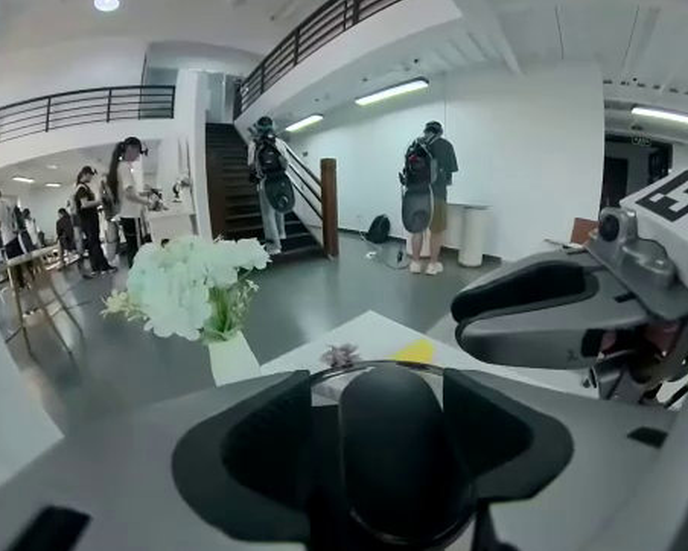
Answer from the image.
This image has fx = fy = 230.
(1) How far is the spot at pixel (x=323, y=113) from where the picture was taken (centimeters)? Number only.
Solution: 414
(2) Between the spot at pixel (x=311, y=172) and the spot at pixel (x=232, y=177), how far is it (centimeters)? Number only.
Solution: 150
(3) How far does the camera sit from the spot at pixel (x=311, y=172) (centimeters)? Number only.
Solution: 296
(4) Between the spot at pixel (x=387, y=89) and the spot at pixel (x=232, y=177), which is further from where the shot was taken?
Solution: spot at pixel (x=232, y=177)
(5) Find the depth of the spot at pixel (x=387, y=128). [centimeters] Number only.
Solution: 322
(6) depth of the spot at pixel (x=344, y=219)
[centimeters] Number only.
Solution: 449
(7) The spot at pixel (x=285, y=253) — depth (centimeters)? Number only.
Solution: 282
